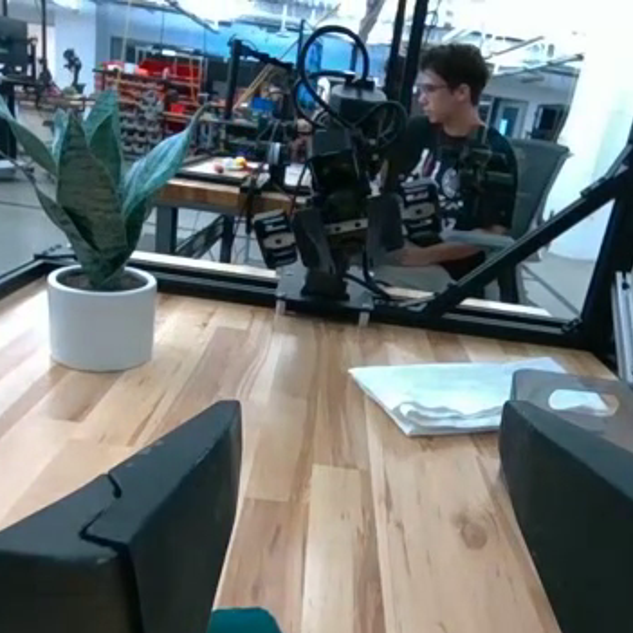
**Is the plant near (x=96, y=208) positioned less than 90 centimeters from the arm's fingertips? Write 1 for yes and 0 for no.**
1

